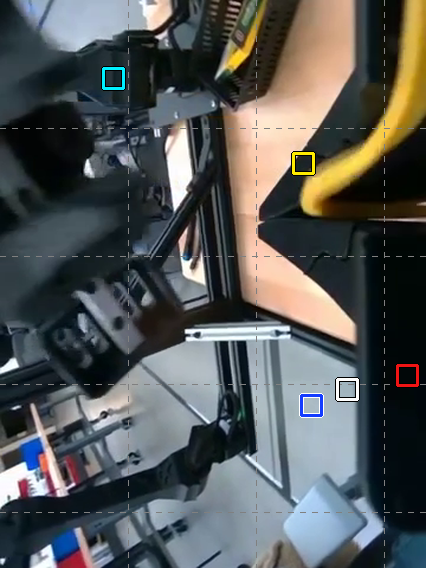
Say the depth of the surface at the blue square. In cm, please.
192.6
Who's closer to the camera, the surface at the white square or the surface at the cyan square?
surface at the cyan square
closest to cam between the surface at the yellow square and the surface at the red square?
surface at the red square
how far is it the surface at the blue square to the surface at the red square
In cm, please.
203.2
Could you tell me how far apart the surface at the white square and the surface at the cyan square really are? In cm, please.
158.2
